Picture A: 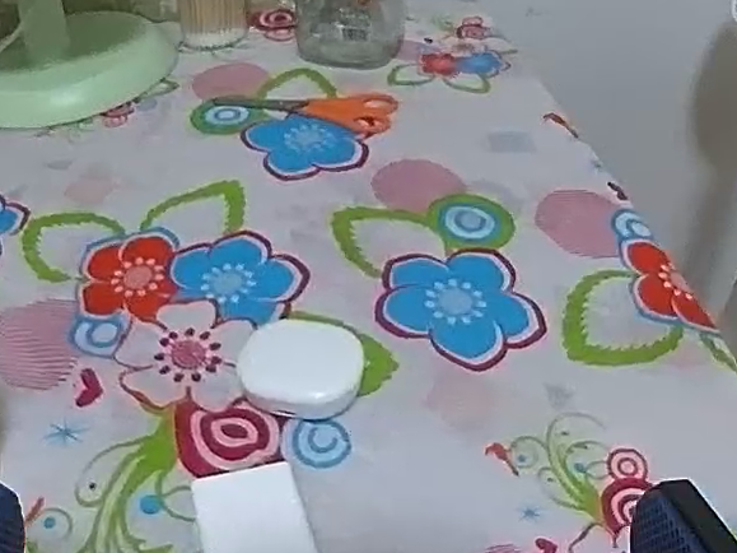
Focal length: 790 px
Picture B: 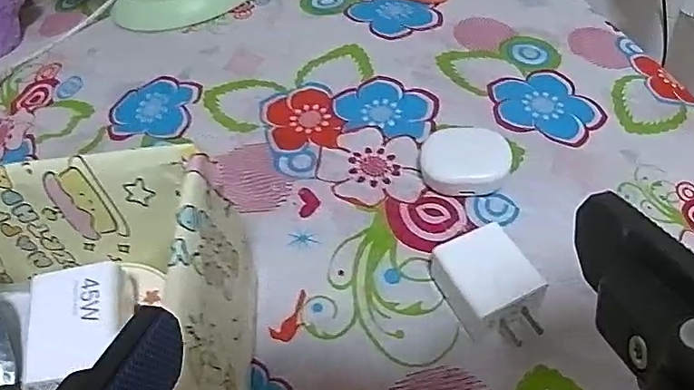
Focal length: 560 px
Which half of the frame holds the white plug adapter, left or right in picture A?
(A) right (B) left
B
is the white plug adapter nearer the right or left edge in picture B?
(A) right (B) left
A
